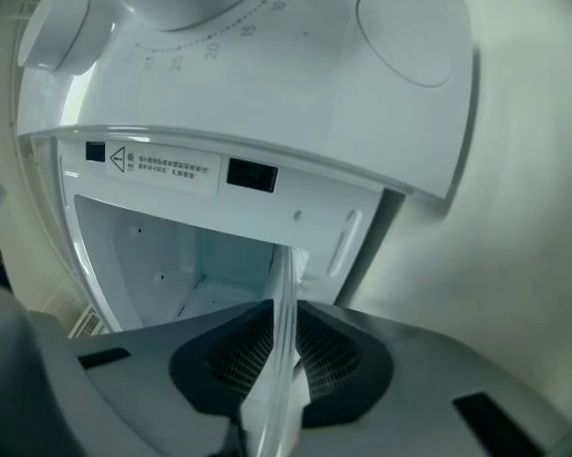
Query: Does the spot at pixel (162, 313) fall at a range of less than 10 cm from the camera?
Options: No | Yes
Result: No
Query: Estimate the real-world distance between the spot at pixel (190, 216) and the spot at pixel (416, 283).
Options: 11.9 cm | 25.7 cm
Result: 11.9 cm
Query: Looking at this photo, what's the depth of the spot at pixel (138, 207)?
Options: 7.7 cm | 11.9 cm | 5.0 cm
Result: 7.7 cm
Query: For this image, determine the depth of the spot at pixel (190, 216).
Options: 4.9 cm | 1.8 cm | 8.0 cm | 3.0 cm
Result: 8.0 cm
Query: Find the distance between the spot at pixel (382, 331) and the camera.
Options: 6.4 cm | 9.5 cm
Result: 6.4 cm
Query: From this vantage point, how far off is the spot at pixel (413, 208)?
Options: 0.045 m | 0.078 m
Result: 0.078 m
